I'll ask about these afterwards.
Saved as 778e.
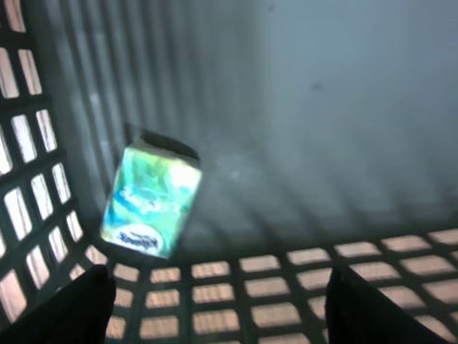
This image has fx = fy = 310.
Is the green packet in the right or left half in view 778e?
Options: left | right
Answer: left
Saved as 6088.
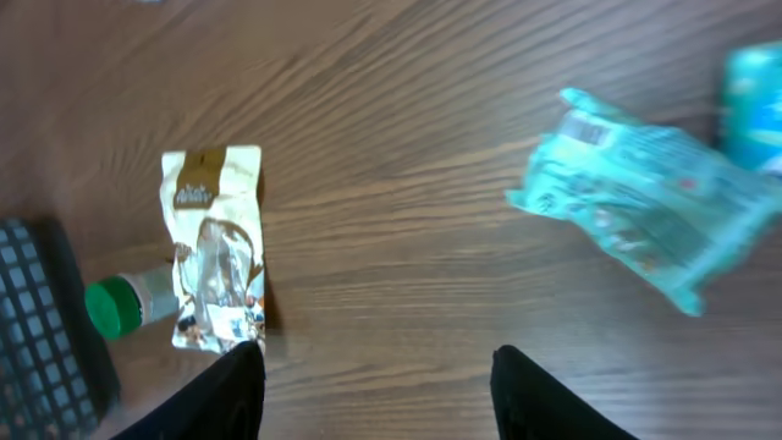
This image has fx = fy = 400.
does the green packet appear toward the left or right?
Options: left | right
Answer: right
